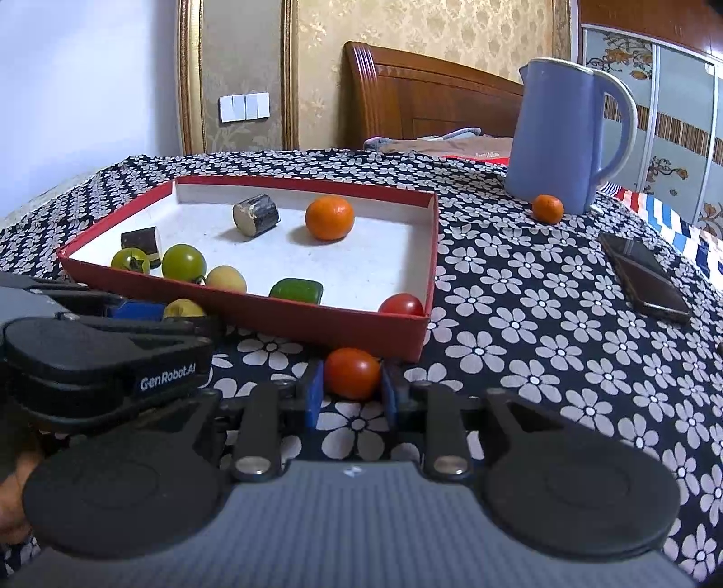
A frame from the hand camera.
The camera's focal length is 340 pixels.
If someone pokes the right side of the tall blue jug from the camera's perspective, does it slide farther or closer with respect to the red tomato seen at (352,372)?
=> closer
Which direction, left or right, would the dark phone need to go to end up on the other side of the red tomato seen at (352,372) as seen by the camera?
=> left
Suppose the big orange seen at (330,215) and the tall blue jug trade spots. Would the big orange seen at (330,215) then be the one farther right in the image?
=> yes
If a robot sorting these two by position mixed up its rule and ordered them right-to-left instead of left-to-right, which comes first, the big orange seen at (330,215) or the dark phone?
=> the dark phone
